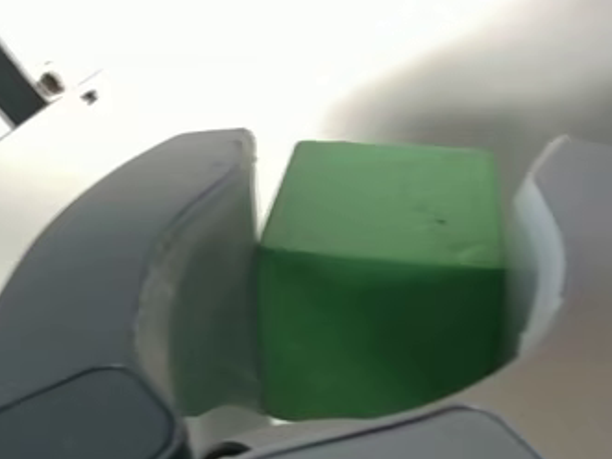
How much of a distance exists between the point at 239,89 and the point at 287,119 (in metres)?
0.017

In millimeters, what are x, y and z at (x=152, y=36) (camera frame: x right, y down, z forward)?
(-47, -59, 215)

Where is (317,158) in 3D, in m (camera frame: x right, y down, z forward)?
(0.002, -0.013, 0.132)

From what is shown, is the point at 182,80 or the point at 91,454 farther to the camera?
the point at 182,80

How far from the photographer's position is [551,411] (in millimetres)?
65

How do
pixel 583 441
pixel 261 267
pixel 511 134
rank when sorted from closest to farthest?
1. pixel 583 441
2. pixel 261 267
3. pixel 511 134

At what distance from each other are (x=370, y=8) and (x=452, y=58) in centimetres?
2.6

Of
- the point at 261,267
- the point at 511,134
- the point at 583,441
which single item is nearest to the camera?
the point at 583,441

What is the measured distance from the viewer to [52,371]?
0.075 m

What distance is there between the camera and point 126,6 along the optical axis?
0.694 feet

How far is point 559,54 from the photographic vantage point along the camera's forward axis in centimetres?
19.5

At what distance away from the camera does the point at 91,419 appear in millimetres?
70

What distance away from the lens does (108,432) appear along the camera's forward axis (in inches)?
2.71

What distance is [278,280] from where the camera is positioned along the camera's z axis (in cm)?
11.4

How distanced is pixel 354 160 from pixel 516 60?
0.089 m

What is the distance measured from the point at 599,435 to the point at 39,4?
0.207 meters

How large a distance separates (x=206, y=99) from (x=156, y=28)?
0.026m

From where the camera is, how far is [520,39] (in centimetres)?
19.5

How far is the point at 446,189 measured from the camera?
12.3cm

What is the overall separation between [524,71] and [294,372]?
119 millimetres

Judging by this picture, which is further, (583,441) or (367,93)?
(367,93)

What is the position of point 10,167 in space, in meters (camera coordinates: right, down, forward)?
(-0.107, -0.022, 0.252)

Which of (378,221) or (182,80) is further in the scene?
(182,80)
